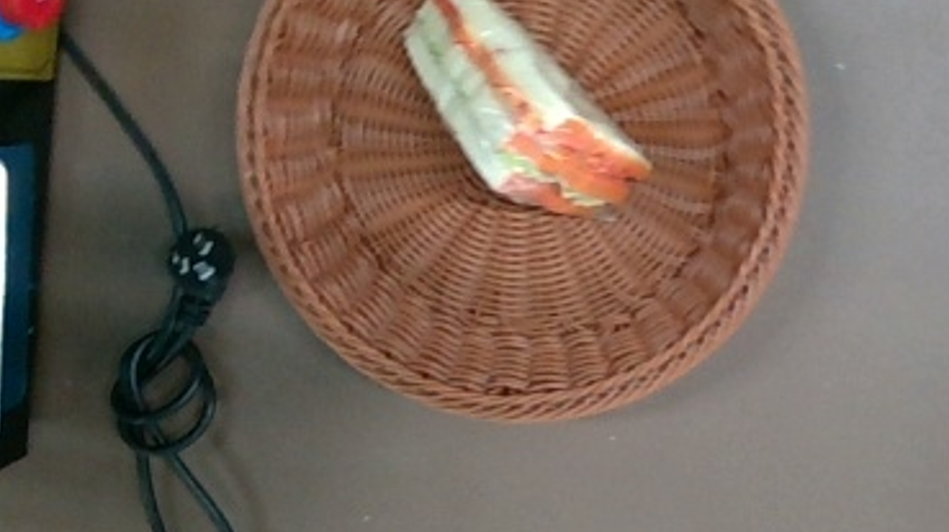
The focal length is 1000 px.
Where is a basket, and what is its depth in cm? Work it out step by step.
Pixel: (366, 304)
Endpoints: (237, 133), (806, 133)
Apparent span = 806 - 237 = 569 px
Physical span ~ 29.1 cm
Distance = focal length * physical span / apparent span = 1000 * 29.1 / 569 = 51.1 cm
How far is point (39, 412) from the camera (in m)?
0.608
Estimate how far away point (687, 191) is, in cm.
54.6
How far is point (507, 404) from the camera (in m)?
0.528
